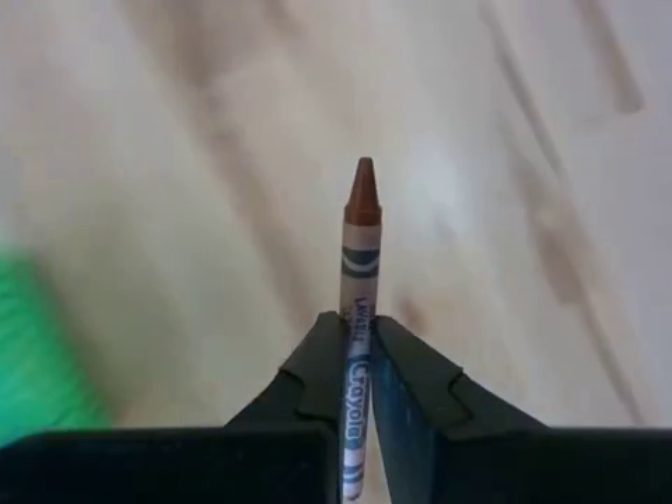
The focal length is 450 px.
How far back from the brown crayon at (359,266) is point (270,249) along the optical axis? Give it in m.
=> 0.093
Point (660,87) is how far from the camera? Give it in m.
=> 0.191
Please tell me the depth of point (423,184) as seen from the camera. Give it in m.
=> 0.189
